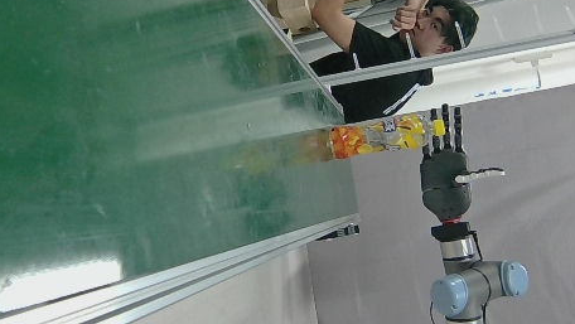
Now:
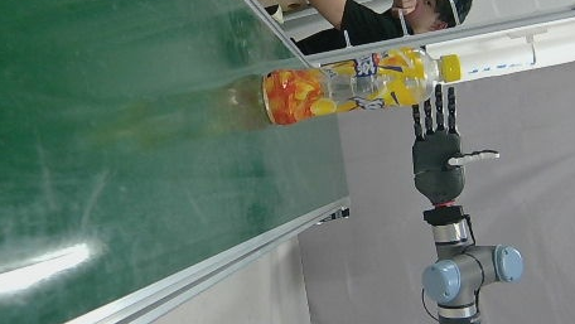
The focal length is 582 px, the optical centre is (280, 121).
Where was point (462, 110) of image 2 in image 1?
[468, 129]
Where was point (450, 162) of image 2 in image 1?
[457, 179]
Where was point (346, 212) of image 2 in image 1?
[355, 228]
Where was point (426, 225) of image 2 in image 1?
[434, 241]
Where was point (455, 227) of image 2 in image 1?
[462, 243]
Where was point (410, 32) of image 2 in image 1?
[417, 55]
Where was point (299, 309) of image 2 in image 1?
out of view
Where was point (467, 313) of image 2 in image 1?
out of view
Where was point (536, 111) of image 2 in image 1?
[540, 132]
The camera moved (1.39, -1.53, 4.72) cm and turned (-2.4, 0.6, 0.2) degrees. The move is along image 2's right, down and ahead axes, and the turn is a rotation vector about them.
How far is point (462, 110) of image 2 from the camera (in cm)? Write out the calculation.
Same point in image 1: (468, 129)
Lens distortion: small
Without the rotation = (468, 129) rotated by (2.4, -0.6, -0.2) degrees = (461, 104)
Parallax in y = 104 - 110 = -6 px, too small to triangulate
Depth by eye ≈ 160.8 cm
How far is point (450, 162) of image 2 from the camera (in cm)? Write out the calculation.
Same point in image 1: (457, 179)
Lens distortion: small
Without the rotation = (457, 179) rotated by (2.4, -0.6, -0.2) degrees = (450, 154)
Parallax in y = 154 - 162 = -8 px, too small to triangulate
Depth by eye ≈ 126.0 cm
